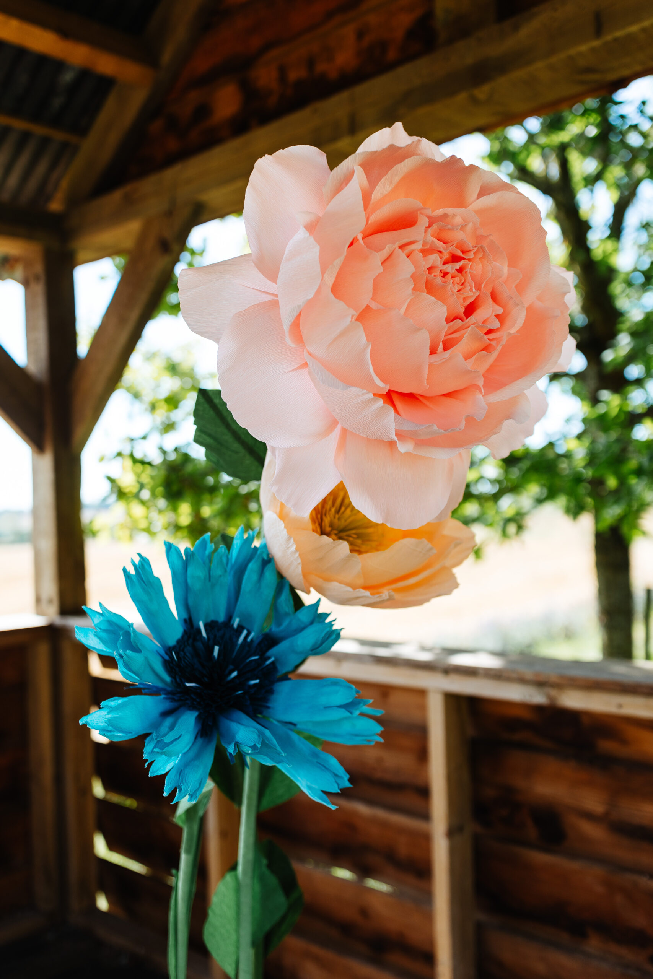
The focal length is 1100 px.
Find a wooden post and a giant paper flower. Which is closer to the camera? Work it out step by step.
Wooden post: at (63, 550), depth ≈ 352.7 cm
Giant paper flower: at (383, 323), depth ≈ 123.8 cm
Compare the depths: 123.8 < 352.7
Closer: giant paper flower
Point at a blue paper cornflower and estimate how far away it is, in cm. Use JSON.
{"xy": [225, 672], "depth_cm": 130.7}
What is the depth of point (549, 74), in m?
2.41
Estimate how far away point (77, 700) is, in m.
3.53
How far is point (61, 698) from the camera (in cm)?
354.1
